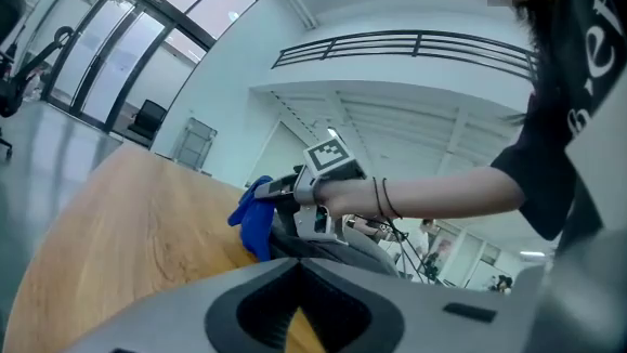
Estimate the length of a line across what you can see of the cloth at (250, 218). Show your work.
Real span ≈ 14.5 cm
Endpoints: (247, 250), (255, 181)
Apparent span = √((255 - 247)² + (250 - 181)²) = 69 px
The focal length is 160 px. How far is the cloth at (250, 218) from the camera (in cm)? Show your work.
Depth = focal length · real span / apparent span = 160 · 14.5 / 69 = 33.6 cm
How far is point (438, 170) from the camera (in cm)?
282.7
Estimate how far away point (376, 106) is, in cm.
241.4
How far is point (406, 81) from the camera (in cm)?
139.9
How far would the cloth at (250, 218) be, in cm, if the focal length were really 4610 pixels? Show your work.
Depth = focal length · real span / apparent span = 4610 · 14.5 / 69 = 968.8 cm
